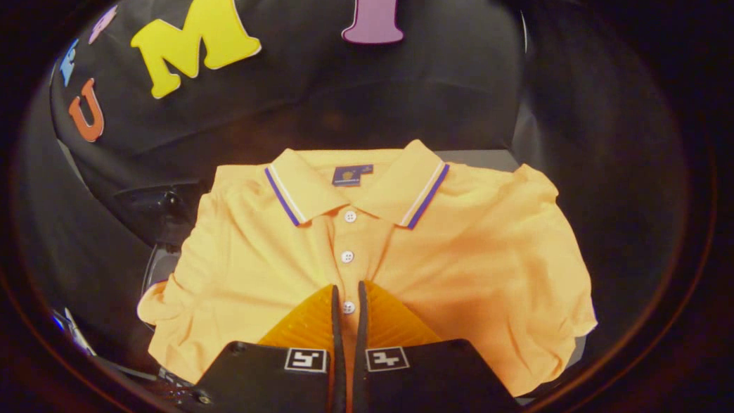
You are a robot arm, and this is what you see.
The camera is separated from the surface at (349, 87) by 47.7 cm.
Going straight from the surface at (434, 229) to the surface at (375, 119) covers 48.4 cm.
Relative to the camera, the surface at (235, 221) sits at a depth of 18.5 cm.
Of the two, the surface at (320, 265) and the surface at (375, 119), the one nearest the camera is the surface at (320, 265).
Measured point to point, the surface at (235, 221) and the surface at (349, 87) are 46.1 cm apart.
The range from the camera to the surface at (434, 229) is 16.5 cm.
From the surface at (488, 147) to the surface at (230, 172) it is 63.0 cm.
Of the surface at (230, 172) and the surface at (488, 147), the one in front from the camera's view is the surface at (230, 172).
